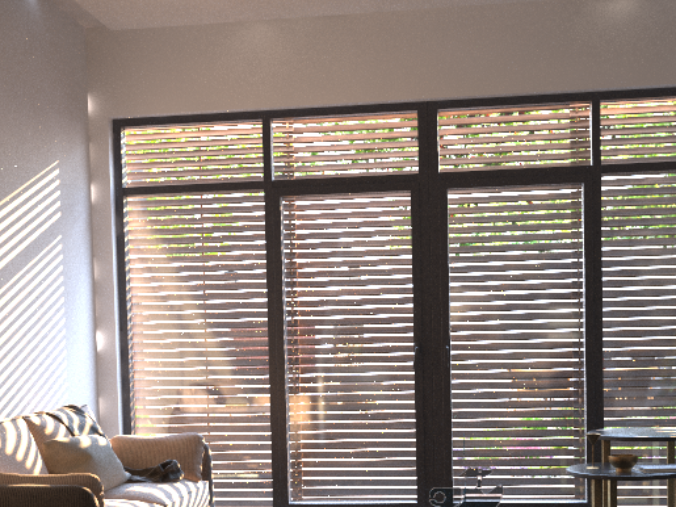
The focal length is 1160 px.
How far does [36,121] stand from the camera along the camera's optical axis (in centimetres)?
746

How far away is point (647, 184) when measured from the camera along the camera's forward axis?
818cm

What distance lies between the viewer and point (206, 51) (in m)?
8.43

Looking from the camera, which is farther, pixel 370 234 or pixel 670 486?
pixel 370 234

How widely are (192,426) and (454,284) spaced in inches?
85.4

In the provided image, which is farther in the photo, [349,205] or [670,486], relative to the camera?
[349,205]

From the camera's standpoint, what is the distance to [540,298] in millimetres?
8209

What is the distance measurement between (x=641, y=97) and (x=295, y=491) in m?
3.63

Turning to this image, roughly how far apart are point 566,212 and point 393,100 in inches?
56.2

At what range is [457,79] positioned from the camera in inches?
323

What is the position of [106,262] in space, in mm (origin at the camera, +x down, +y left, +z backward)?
(62, 1670, -8414)

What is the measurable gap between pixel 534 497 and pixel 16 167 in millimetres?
4145

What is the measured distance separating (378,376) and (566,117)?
2207 millimetres

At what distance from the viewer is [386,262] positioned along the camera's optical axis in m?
8.35

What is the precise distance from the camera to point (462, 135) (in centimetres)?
835

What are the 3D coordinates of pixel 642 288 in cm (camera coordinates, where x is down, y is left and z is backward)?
(25, -210, -814)

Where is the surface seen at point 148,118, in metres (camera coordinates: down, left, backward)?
(-0.96, 1.37, -8.55)

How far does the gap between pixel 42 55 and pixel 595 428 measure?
446cm

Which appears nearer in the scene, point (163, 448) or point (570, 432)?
point (163, 448)

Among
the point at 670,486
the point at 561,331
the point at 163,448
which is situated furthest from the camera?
the point at 561,331

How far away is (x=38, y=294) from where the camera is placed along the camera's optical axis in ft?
24.0

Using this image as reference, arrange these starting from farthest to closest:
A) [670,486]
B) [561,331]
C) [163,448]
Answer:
[561,331] → [670,486] → [163,448]

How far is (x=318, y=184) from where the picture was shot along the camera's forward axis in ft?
27.5
